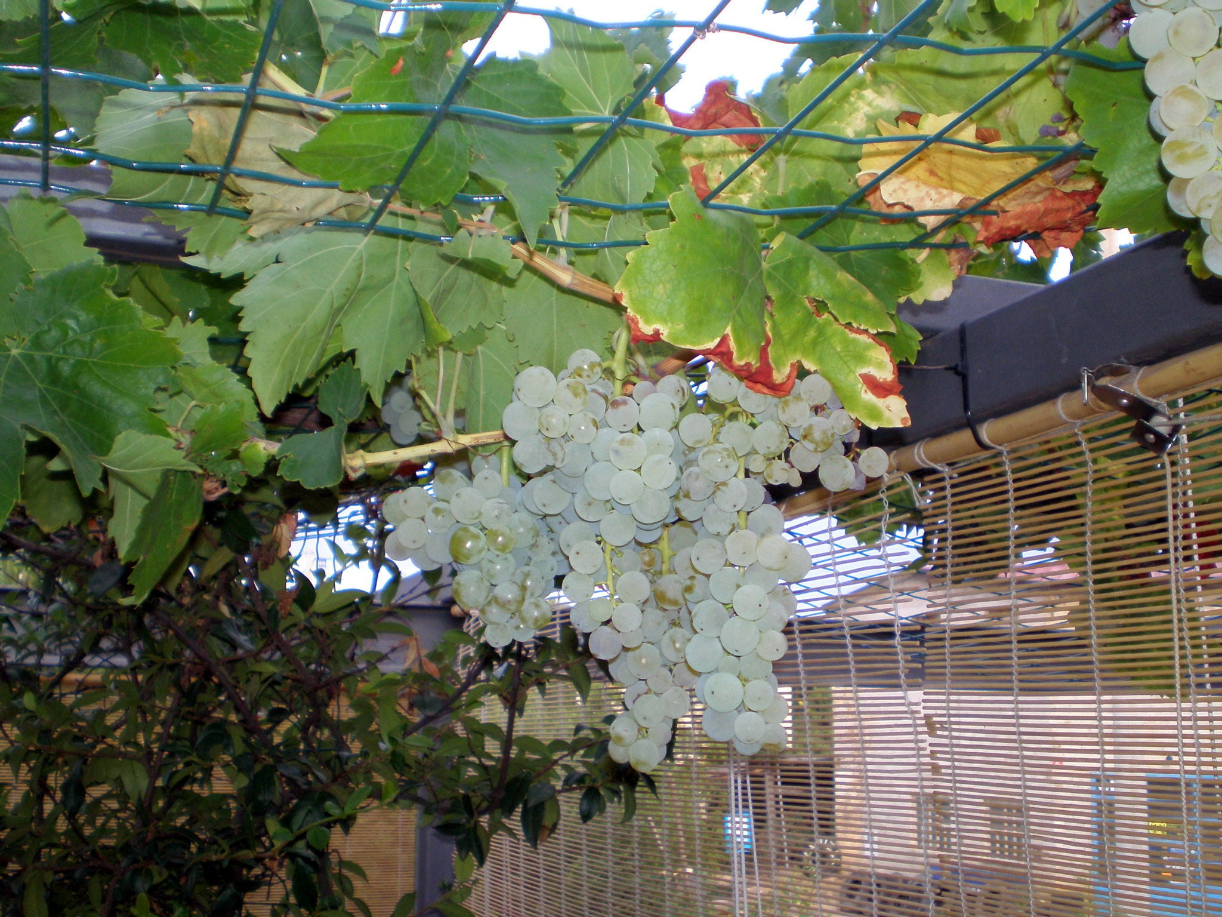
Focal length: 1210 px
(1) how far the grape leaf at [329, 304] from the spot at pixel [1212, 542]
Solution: 40.8 cm
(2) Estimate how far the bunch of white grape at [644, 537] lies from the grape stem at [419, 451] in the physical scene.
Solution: 10.7 cm
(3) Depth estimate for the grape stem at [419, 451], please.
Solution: 53.7 cm
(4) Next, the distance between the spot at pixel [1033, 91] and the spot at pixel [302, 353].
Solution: 32.4 cm
